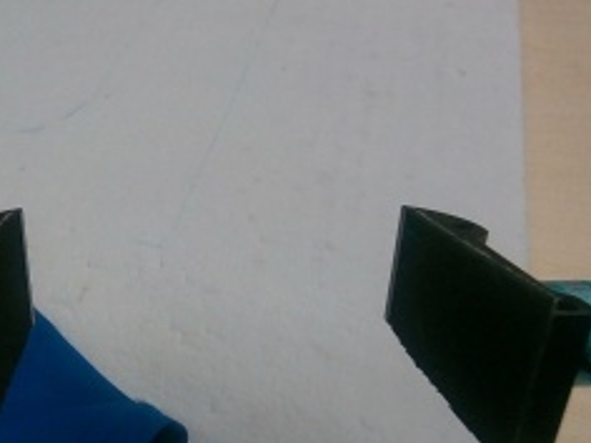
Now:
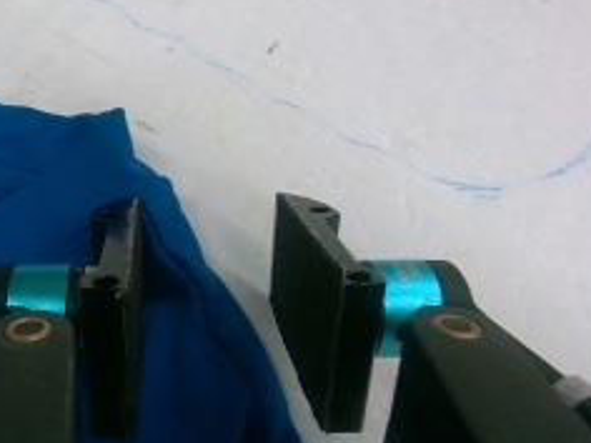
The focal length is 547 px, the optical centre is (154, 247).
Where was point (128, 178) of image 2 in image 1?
out of view
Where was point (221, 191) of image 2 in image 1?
out of view
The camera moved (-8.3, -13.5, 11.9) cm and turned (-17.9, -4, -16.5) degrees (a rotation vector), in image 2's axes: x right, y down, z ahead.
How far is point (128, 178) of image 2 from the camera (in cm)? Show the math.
Match in image 1: out of view, so can't triangulate
Estimated depth ≈ 10.1 cm
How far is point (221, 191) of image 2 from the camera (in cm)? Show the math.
Match in image 1: out of view, so can't triangulate
Estimated depth ≈ 12.1 cm
